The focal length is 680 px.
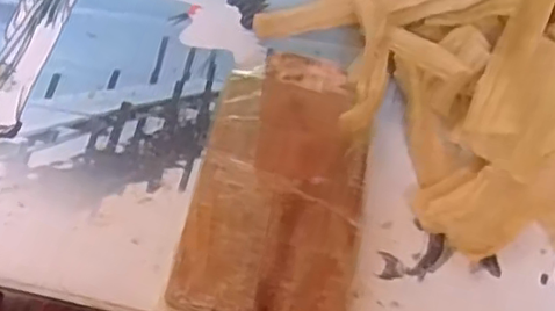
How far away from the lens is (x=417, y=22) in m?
0.427

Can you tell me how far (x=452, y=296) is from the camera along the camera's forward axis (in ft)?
1.185

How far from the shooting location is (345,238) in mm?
353

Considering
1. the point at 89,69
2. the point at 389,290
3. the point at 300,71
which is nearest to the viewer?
the point at 300,71

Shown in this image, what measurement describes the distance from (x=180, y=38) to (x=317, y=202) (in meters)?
0.145

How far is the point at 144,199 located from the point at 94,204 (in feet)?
0.090

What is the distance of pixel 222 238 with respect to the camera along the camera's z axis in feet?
1.126

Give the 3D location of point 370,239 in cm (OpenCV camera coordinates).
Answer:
(4.9, 4.5, 37.3)

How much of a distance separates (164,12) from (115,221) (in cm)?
14.8

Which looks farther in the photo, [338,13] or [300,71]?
[338,13]

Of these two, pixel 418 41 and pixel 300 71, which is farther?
pixel 418 41

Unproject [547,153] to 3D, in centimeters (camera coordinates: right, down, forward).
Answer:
(14.1, -0.1, 38.1)

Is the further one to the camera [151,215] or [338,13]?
[338,13]

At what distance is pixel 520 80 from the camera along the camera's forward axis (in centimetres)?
38.8

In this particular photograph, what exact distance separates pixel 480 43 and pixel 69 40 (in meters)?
0.247

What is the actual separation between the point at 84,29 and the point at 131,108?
0.069 m

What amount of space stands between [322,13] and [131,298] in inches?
8.24

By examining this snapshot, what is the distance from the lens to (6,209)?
0.359 meters

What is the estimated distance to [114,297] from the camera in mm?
340

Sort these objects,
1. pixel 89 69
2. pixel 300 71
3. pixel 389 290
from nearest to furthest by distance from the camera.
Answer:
1. pixel 300 71
2. pixel 389 290
3. pixel 89 69

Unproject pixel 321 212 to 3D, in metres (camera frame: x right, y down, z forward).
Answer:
(0.022, 0.029, 0.354)

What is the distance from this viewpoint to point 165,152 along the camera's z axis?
0.383 m

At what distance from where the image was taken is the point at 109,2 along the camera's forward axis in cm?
43.4
